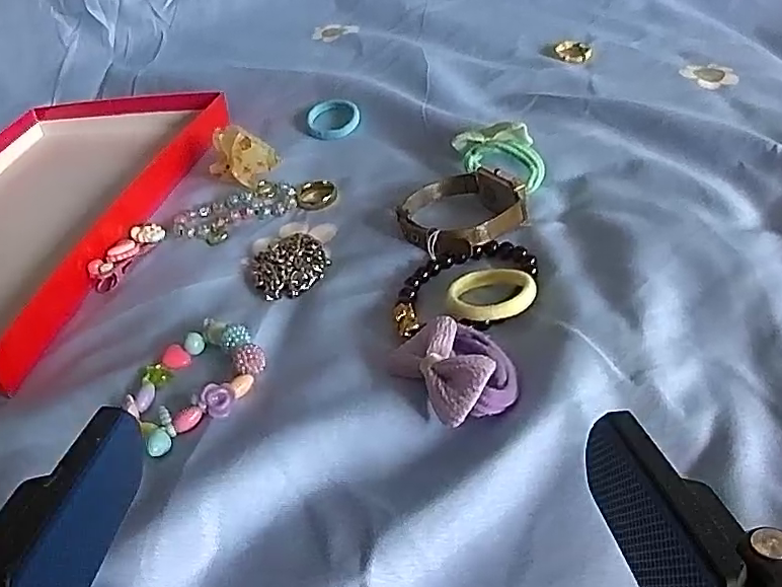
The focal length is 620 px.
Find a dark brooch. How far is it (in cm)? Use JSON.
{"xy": [290, 266], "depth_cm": 30.7}
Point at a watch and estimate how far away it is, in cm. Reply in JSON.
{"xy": [465, 208], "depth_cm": 32.1}
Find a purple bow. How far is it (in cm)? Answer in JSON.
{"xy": [457, 372], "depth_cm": 20.1}
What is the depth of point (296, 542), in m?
0.18
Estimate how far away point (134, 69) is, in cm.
60.3
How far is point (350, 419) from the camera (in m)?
0.21
